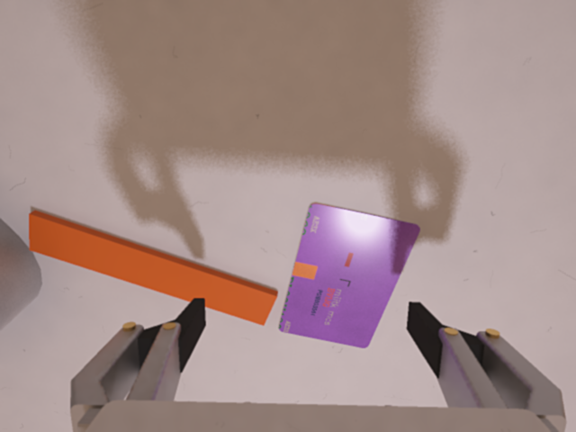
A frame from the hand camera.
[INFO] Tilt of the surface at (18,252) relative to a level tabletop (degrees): 90
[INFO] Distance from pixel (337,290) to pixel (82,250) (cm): 13.6
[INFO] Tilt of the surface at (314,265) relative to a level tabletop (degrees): 0
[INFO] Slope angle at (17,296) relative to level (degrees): 90
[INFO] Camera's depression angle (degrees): 62
